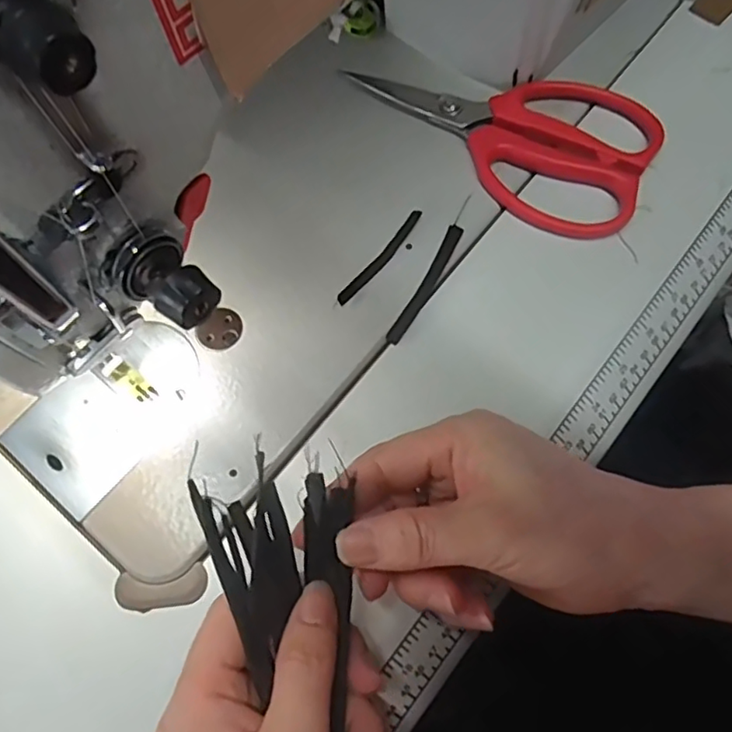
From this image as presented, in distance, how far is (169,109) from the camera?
0.166 metres

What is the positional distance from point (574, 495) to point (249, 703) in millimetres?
133

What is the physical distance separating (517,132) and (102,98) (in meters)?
0.251

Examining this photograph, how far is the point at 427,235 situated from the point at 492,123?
0.252ft

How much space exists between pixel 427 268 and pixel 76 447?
19.9cm

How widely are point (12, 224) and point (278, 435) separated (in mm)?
163

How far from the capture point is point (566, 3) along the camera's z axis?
302 millimetres

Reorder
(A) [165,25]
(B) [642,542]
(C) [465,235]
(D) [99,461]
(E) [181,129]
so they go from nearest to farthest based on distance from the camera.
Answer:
(A) [165,25] < (E) [181,129] < (B) [642,542] < (D) [99,461] < (C) [465,235]

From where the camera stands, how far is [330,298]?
31.6 centimetres

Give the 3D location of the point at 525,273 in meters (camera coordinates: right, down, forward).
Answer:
(0.084, -0.048, 0.316)

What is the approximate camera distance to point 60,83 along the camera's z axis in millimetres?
110

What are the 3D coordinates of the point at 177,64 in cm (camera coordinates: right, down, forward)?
(-4.9, -7.8, 15.7)

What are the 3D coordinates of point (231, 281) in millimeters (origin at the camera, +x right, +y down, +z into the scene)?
(-72, -45, 324)

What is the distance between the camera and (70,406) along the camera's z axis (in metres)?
0.305

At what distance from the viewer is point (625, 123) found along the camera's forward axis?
1.139ft

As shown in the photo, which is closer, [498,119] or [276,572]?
[276,572]

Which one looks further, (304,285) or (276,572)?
(304,285)

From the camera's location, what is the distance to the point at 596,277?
315 mm

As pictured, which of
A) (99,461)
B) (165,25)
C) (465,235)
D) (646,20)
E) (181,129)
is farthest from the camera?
(646,20)

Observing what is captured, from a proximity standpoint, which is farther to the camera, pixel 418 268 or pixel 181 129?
pixel 418 268

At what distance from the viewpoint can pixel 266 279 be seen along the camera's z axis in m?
0.323

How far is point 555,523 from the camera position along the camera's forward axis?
204 mm

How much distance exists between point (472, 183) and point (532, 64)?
0.249 ft
